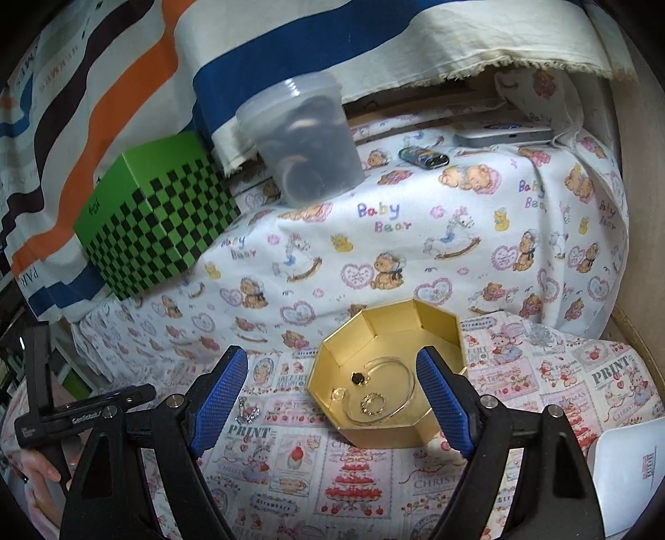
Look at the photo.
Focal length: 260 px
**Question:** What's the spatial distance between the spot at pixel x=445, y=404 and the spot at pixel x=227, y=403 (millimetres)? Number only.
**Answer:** 81

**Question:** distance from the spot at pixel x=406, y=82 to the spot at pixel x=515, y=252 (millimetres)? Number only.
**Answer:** 180

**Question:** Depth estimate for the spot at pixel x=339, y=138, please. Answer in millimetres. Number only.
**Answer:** 181

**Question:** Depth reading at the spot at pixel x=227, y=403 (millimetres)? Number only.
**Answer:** 85

